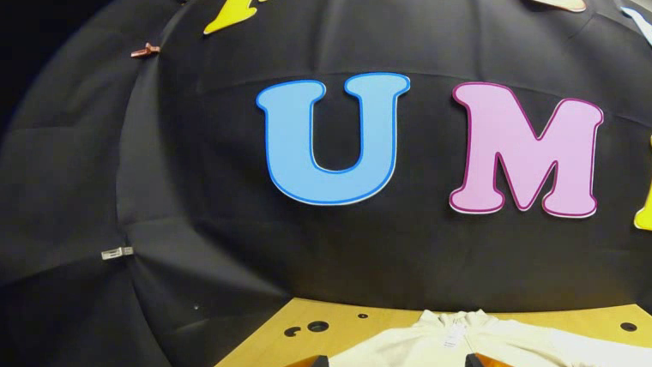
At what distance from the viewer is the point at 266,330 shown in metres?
0.57

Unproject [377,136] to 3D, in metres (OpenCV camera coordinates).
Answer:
(0.098, -0.109, 0.542)

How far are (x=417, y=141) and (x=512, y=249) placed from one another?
0.34 m

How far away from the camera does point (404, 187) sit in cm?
54.3

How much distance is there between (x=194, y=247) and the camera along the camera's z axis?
29.00 inches

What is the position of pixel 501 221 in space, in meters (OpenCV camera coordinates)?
(0.361, 0.078, 0.481)

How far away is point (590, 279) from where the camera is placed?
15.98 inches

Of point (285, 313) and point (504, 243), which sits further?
point (285, 313)

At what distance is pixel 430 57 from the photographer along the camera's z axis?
49.4 centimetres

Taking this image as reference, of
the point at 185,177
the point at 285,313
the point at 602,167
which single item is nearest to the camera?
the point at 602,167

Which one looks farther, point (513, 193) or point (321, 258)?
point (321, 258)

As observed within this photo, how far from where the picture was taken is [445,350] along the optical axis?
0.42 metres

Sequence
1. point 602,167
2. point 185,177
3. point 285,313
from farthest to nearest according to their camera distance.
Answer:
point 185,177 → point 285,313 → point 602,167

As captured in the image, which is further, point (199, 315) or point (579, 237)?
point (199, 315)

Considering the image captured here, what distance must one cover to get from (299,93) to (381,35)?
0.755 ft

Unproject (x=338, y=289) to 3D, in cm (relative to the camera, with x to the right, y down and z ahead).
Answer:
(2.5, 31.7, 68.2)

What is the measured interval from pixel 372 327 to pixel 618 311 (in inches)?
29.27

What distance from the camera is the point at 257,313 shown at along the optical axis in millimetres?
748

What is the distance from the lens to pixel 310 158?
592mm

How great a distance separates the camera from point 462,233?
518 millimetres

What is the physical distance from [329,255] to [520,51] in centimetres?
70.5

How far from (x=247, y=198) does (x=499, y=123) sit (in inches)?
23.81

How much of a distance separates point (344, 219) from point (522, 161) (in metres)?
0.41
